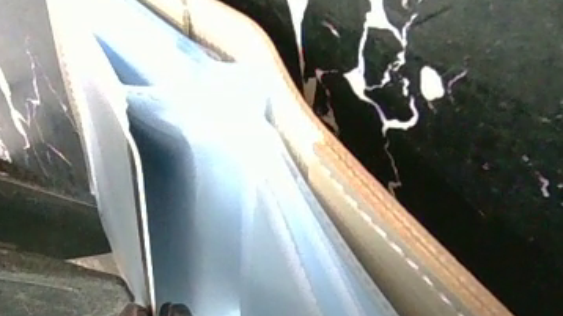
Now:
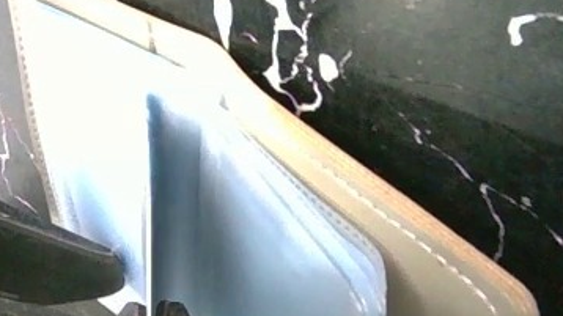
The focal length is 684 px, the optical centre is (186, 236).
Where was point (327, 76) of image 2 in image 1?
[430, 93]
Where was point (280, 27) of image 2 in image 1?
[372, 24]
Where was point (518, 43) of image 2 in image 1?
out of view
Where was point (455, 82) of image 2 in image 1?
out of view
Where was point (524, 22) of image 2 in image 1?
out of view
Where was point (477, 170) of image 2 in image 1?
out of view
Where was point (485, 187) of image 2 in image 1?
out of view
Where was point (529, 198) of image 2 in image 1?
out of view
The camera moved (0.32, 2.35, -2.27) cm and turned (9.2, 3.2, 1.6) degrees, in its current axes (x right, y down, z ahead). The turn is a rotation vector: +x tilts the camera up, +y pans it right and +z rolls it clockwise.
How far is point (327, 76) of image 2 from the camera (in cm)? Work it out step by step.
In image 1: (430, 93)
Lens distortion: small
Corrected for the turn = (430, 93) rotated by (-9.2, -3.2, -1.6) degrees = (381, 200)
Disparity in y = 200 − 76 = 124 px
Pixels from centre = 200 − 236 = -36 px
Depth = (focal length × move down − pixels from centre × move ahead) / disparity = (684 × 2.35 − (-36) × (-2.27)) / 124 = (1607.4 − 81.72) / 124 = 1525.68 / 124 = 12.3 cm
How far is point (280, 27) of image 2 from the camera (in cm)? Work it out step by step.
In image 1: (372, 24)
Lens distortion: small
Corrected for the turn = (372, 24) rotated by (-9.2, -3.2, -1.6) degrees = (321, 137)
Disparity in y = 137 − 27 = 110 px
Pixels from centre = 137 − 236 = -99 px
Depth = (focal length × move down − pixels from centre × move ahead) / disparity = (684 × 2.35 − (-99) × (-2.27)) / 110 = (1607.4 − 224.73) / 110 = 1382.67 / 110 = 12.6 cm
